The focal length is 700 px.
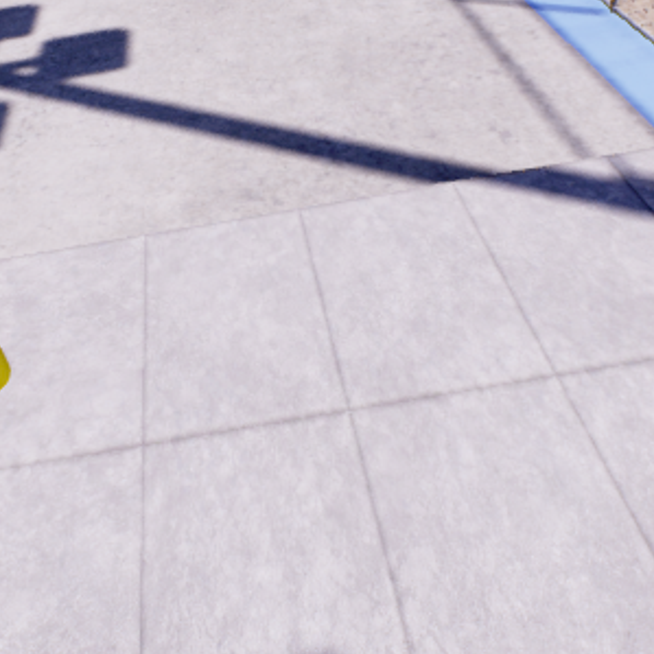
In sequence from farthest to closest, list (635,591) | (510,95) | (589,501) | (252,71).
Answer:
(252,71) > (510,95) > (589,501) > (635,591)

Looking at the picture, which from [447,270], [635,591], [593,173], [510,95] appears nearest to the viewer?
[635,591]

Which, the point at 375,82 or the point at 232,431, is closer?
the point at 232,431

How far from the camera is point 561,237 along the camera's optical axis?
11.2 feet

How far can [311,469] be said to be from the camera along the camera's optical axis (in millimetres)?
2719

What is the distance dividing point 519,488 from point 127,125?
3.29 m

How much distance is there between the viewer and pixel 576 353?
2998 millimetres

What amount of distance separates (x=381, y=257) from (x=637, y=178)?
1390 mm

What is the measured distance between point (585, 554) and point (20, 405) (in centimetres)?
219

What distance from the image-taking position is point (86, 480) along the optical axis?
2.72 meters

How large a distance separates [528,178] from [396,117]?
1.01 metres

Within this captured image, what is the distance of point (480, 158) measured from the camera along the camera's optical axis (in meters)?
4.00

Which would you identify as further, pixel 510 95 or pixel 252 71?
pixel 252 71

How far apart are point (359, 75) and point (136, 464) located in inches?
123

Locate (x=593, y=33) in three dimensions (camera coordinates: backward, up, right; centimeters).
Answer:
(-481, 205, 184)

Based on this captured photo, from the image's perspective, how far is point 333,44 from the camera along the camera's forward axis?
498 cm

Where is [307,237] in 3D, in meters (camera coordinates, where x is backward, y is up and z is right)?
(-3.51, 0.47, -0.11)

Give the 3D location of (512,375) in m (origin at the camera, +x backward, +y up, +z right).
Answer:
(-2.94, -0.16, 0.72)

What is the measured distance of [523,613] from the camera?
2398mm

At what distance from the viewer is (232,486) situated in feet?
8.81

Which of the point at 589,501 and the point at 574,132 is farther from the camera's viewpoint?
the point at 574,132

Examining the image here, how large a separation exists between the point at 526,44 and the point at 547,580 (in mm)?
3654

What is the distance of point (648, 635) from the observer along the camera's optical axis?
7.73ft
